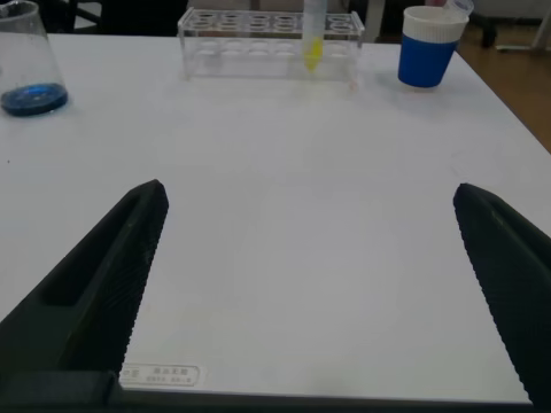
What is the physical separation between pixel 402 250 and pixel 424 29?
29.8 cm

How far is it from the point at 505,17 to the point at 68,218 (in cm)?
387.9

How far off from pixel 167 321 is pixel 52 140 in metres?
0.28

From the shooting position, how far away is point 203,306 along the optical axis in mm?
256

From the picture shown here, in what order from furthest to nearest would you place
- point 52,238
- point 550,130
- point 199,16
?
point 550,130 → point 199,16 → point 52,238

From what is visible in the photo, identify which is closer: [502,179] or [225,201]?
[225,201]

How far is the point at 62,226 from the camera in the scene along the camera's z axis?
31.0 centimetres

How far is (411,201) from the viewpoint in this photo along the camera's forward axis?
340 millimetres

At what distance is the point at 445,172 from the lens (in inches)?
14.57

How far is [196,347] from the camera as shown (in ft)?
0.77

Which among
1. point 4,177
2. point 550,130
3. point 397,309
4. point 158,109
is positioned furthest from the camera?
point 550,130

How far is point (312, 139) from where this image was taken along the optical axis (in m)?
0.41

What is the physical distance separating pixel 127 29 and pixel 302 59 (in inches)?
32.96

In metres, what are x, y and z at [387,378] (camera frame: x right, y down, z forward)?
(0.068, 0.104, 0.221)

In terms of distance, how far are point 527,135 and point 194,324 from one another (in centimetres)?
41.6

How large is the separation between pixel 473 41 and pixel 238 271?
10.479 ft

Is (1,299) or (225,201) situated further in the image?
(225,201)

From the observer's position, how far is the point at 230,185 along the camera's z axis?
0.35m

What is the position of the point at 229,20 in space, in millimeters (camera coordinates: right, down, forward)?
(-63, -254, 509)

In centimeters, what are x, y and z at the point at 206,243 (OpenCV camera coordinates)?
(-5.5, 3.0, 30.0)

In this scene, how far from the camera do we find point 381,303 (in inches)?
10.24

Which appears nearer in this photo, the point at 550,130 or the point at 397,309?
the point at 397,309

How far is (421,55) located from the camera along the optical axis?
466 mm
